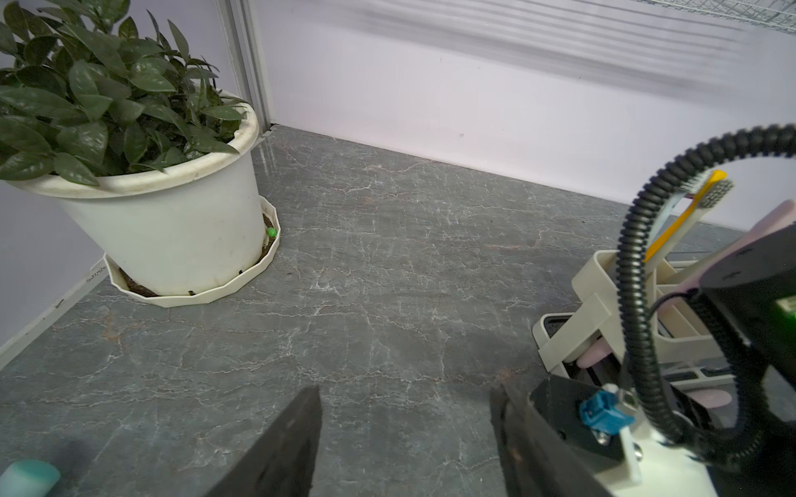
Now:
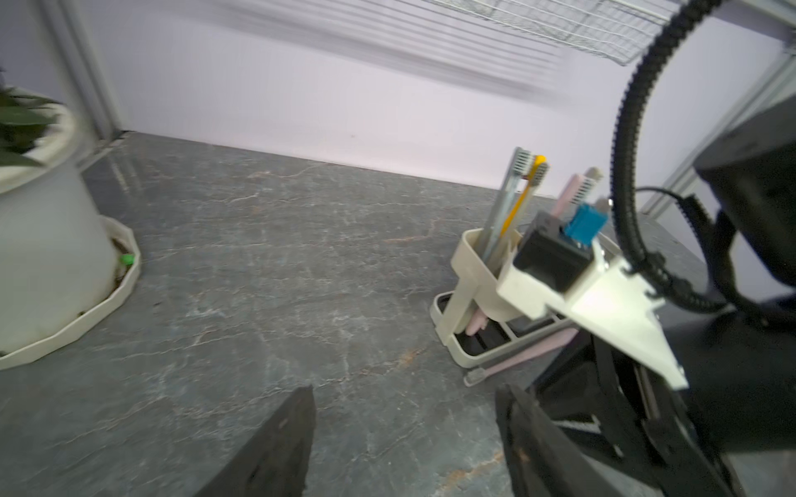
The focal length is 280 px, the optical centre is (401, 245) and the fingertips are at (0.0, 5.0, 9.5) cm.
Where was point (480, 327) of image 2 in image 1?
[598, 362]
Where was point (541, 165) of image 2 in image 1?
[720, 183]
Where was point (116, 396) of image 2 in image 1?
[258, 344]
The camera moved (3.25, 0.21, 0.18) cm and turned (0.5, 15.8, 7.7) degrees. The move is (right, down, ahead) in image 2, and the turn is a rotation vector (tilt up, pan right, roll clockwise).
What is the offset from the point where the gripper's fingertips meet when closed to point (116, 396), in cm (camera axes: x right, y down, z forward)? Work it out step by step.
Same point in image 1: (258, 344)
Lens distortion: small
Without the rotation = (258, 344) rotated by (-0.5, -15.8, -7.7) degrees = (160, 395)
Disparity in x = 160 − 116 = 44 px
Pixels from centre = 160 − 401 = -241 px
Depth = (focal length × move right − pixels from centre × move ahead) ÷ disparity = (280 × 3.25 − (-241) × 0.18) ÷ 44 = (910 − (-43.38)) ÷ 44 = 953.38 ÷ 44 = 21.7 cm
Right of the camera ≈ -22.2 cm
Down from the camera ≈ 11.0 cm
Offset = (right, down, depth) − fingertips = (-22.2, 11.0, 21.7) − (0.0, 5.0, 9.5) = (-22.2, 6.0, 12.2) cm
Would the fingertips close on that exact spot? no
